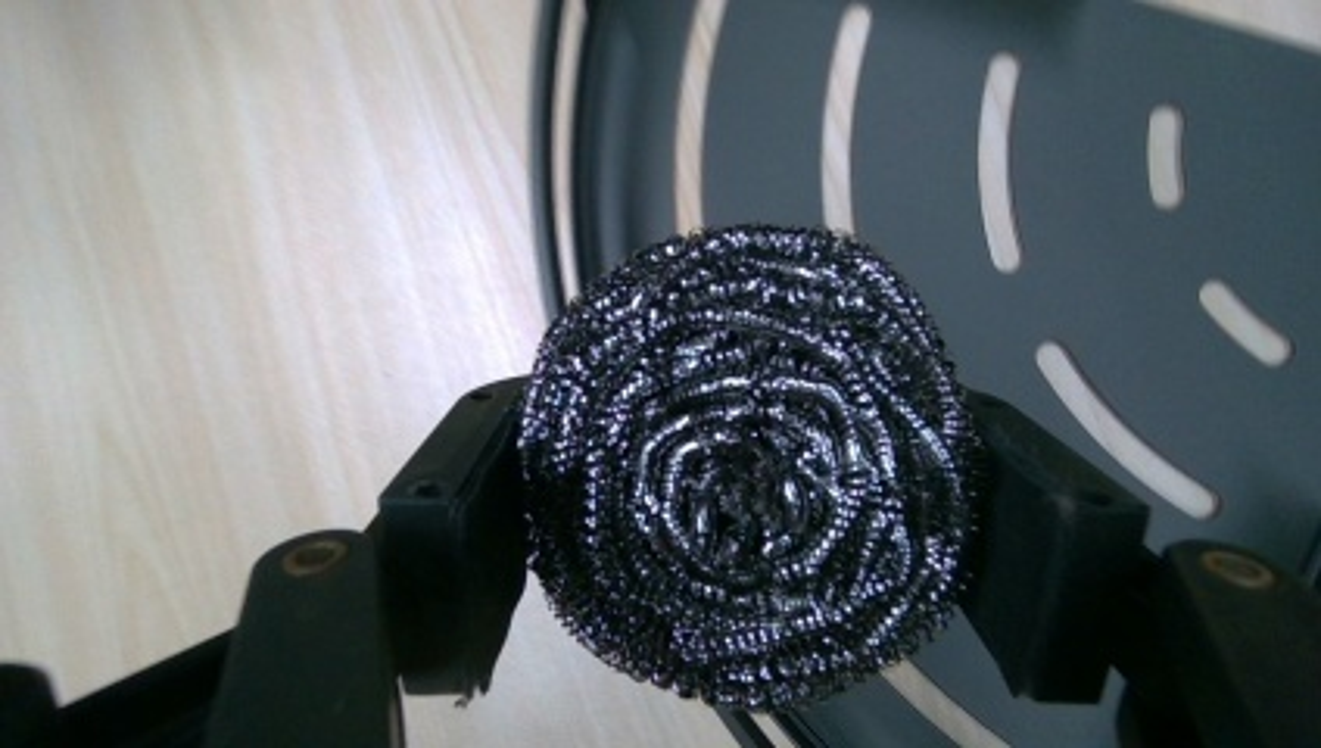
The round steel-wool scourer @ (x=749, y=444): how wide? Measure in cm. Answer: Maybe 4.9 centimeters.
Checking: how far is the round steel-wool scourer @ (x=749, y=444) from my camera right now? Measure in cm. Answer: Close to 6.7 centimeters.
